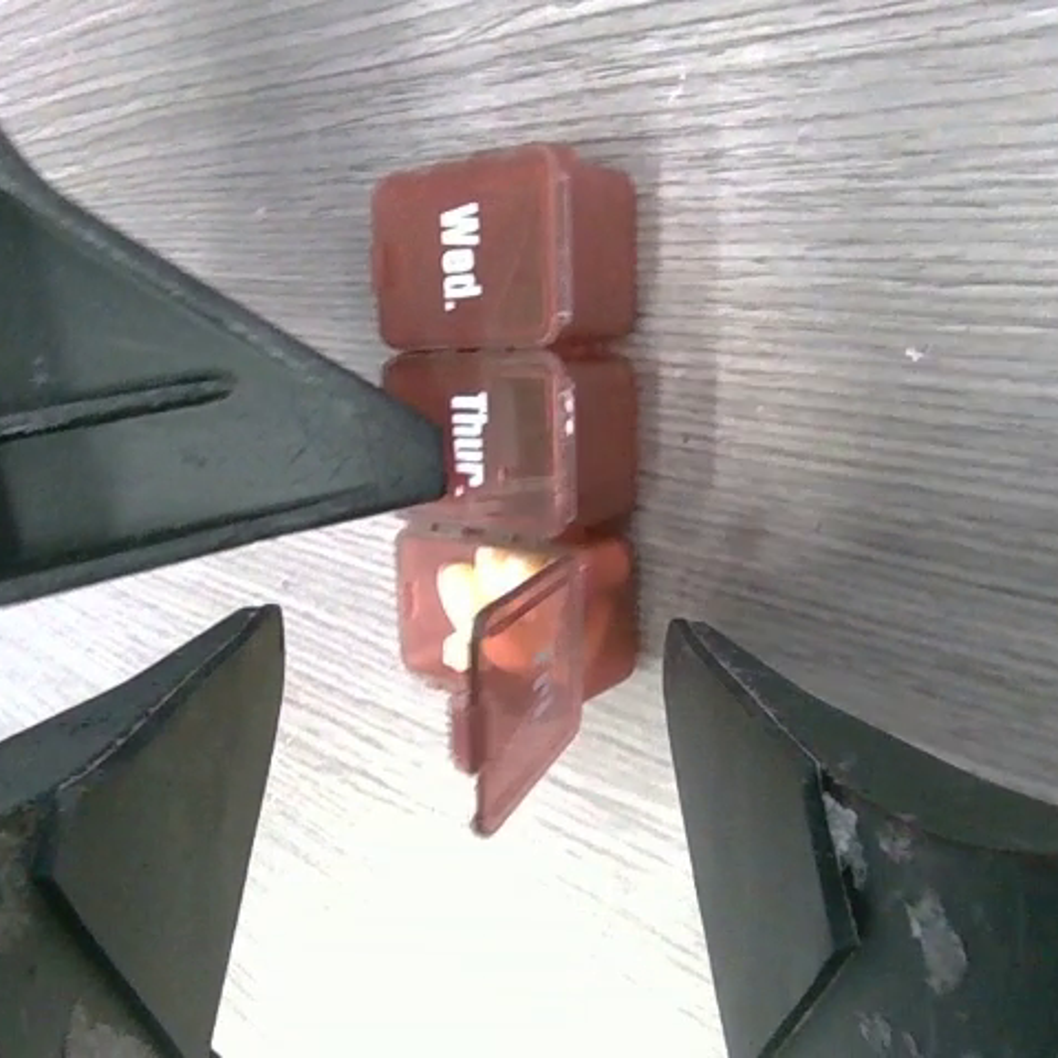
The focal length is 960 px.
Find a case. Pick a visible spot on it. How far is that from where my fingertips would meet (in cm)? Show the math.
Where the fingertips would meet: pixel (464, 640), depth ≈ 14.9 cm
Case: pixel (501, 221), depth ≈ 13.8 cm
Forward = object depth - fingertip depth = 13.8 - 14.9 = -1.1 cm
Right of the fingertips ≈ 0.6 cm
Down from the fingertips ≈ -6.2 cm
Straight-line distance = √(forward² + right² + down²) = √((-1.1)² + 0.6² + (-6.2)²) = 6.3 cm
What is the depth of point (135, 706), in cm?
10.5
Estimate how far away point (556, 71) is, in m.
0.155
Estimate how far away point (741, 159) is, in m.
0.136
